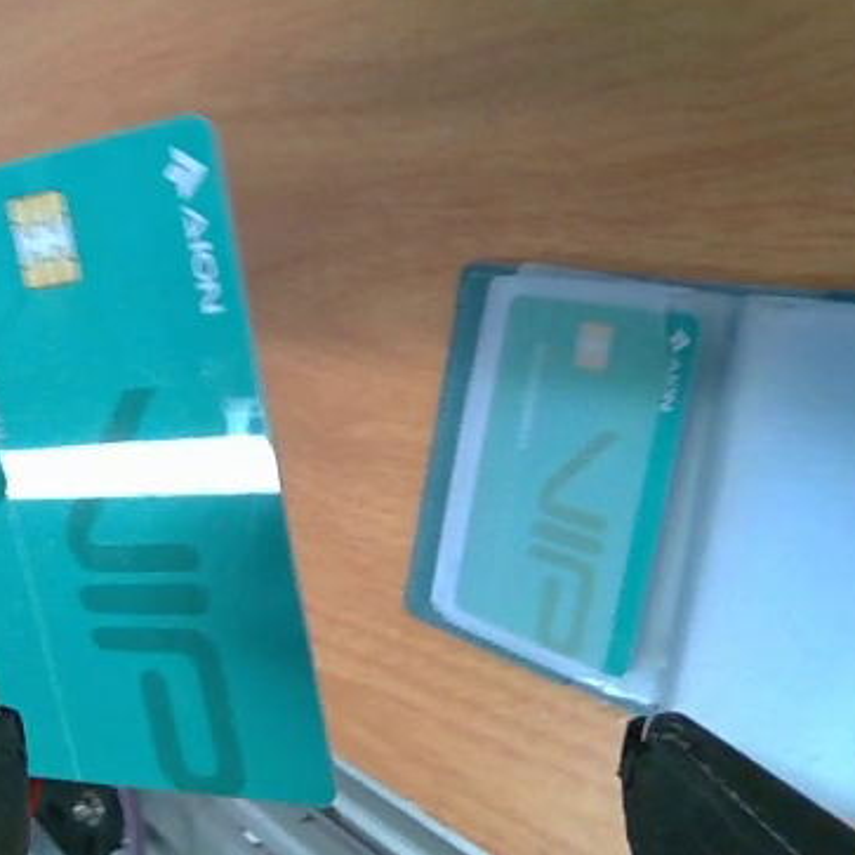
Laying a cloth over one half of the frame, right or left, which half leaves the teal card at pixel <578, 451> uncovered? Left.
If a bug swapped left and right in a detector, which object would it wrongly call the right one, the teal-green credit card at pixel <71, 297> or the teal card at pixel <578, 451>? The teal-green credit card.
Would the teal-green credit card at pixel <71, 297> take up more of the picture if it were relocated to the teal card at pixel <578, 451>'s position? No.
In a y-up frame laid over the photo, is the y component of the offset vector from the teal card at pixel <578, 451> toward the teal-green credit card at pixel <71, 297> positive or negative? Positive.
